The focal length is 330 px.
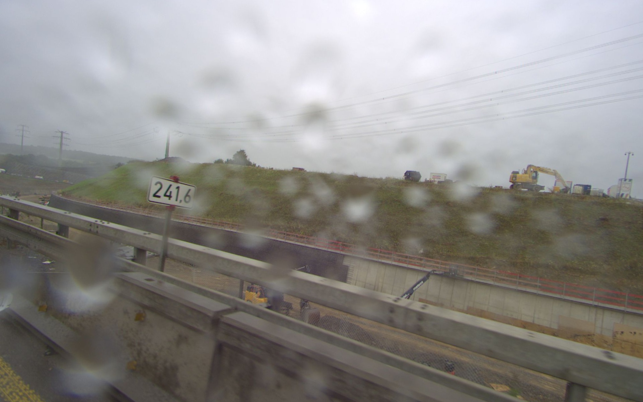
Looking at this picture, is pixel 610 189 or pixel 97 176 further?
pixel 610 189

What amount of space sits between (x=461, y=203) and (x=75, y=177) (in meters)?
49.4

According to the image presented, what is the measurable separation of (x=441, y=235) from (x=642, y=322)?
65.1 ft

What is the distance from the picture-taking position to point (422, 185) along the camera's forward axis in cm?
5796

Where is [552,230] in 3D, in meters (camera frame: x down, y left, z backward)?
(2.36, -26.61, -38.40)

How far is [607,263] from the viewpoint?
32841 millimetres

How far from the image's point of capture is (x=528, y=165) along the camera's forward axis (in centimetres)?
5093

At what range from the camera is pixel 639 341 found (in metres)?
26.8

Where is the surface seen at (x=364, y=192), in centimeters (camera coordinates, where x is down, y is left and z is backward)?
(-289, -709, -5666)

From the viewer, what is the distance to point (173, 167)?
3368 mm

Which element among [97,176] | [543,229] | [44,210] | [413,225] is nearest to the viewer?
[97,176]

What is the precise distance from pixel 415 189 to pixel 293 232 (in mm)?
20873

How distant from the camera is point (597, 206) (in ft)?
132

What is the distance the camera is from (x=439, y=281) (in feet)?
117

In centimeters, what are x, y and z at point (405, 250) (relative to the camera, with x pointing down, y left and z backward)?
(493, -1037, -4156)

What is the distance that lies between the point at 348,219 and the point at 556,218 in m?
26.7

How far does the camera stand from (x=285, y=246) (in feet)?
158

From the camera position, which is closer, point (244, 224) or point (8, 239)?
point (244, 224)

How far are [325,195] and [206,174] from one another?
56486 mm

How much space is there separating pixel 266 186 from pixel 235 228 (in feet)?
225

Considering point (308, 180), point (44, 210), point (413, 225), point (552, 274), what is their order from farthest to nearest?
point (308, 180) > point (413, 225) > point (552, 274) > point (44, 210)

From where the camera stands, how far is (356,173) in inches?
2708

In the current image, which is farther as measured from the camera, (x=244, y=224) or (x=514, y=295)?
(x=514, y=295)
